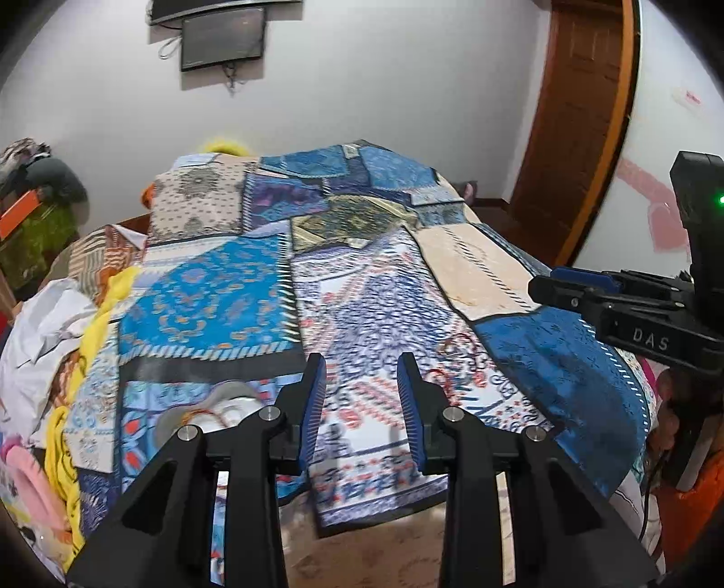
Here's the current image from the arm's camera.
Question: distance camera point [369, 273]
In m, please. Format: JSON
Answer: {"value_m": 0.314}

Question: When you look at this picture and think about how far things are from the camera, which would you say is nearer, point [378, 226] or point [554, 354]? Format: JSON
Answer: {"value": "point [554, 354]"}

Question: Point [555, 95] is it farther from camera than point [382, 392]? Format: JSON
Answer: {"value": true}

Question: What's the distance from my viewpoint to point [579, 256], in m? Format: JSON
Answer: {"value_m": 1.026}

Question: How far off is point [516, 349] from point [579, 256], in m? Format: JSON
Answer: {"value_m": 1.219}

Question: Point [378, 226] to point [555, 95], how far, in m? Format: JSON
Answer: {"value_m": 1.962}

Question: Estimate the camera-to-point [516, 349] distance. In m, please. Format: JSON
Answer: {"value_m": 0.226}

